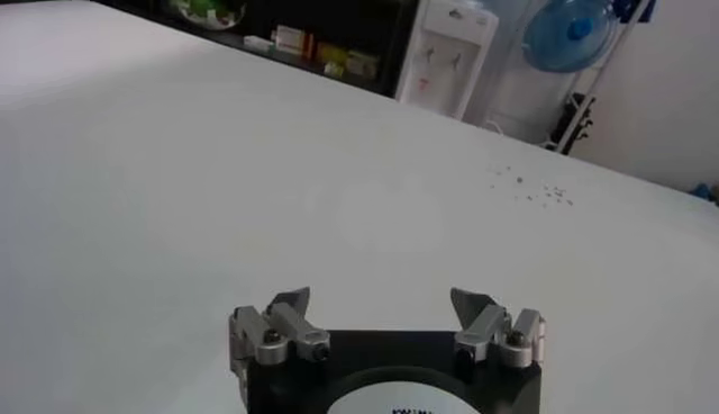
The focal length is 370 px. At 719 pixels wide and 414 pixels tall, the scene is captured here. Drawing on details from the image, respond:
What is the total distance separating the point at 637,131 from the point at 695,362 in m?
1.769

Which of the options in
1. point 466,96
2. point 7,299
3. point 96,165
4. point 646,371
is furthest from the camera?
point 466,96

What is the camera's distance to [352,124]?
21.30 inches

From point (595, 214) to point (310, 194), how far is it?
1.238 ft

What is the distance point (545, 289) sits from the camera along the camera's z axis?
1.153 feet

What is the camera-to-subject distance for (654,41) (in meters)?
1.513

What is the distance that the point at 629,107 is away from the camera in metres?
1.662

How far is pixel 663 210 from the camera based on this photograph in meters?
0.545

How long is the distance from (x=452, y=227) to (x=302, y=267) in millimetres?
172

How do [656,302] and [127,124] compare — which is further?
[127,124]

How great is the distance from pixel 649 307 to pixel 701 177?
190.8cm

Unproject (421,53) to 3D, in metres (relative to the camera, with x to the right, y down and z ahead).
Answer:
(0.225, -0.609, 1.436)

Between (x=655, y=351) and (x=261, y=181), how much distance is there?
39.6 centimetres

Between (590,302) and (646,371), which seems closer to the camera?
(646,371)

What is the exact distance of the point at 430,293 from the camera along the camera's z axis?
317 mm

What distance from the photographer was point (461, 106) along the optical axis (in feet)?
4.964

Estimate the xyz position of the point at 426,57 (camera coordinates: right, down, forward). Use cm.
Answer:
(24.4, -59.6, 144.5)

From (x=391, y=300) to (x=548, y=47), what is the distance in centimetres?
134.5

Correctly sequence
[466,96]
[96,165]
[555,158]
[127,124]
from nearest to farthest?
1. [96,165]
2. [127,124]
3. [555,158]
4. [466,96]

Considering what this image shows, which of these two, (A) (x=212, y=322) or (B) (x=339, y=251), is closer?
(A) (x=212, y=322)

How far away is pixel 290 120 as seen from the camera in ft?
1.668

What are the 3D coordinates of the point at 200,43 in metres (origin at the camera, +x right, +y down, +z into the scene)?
(-0.296, -0.304, 0.671)

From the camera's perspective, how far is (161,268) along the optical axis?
0.277m
